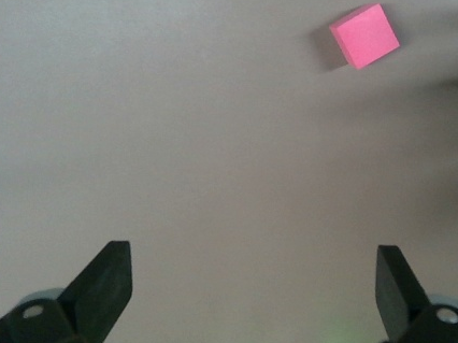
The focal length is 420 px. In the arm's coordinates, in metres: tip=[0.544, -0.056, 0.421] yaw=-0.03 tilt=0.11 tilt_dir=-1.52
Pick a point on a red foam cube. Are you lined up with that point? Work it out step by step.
Red foam cube: at (365, 36)
Spot straight below the gripper: (270, 94)
Error right in the image ~ 0.118 m
Error up in the image ~ 0.081 m
Image right, in the arm's axes = (cos(yaw), sin(yaw)) = (cos(-0.03), sin(-0.03)) = (1.000, -0.030)
Image up, in the arm's axes = (-sin(yaw), cos(yaw)) = (0.030, 1.000)
Move = error right * image right + error up * image up = 0.118 * (1.000, -0.030) + 0.081 * (0.030, 1.000) = (0.120, 0.077) m
Target = tip + move = (0.544, -0.056) + (0.120, 0.077) = (0.664, 0.021) m
Distance to move = sqrt(0.120**2 + 0.077**2) = 0.143 m
Lined up (within 0.02 m)? 0.143 >= 0.02, so no
